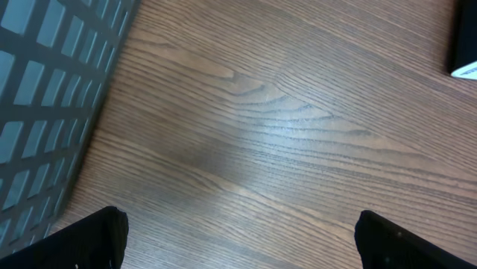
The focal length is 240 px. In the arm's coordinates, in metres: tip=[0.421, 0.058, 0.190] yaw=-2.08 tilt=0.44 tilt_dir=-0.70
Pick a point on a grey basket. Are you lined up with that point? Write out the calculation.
Grey basket: at (63, 34)
Where the gripper would land: (223, 158)
Offset right in the image: about -0.104 m
Offset up in the image: about 0.093 m
Image right, in the arm's axes = (cos(yaw), sin(yaw)) = (cos(-2.08), sin(-2.08)) = (-0.487, -0.873)
Image up, in the arm's axes = (-sin(yaw), cos(yaw)) = (0.873, -0.487)
Move = offset right * image right + offset up * image up = -0.104 * (-0.487, -0.873) + 0.093 * (0.873, -0.487) = (0.132, 0.046) m
New position = tip + move = (0.421, 0.058) + (0.132, 0.046) = (0.553, 0.104) m
Distance to move = sqrt(0.132^2 + 0.046^2) = 0.140 m
Lined up (within 0.02 m)? 0.140 >= 0.02, so no
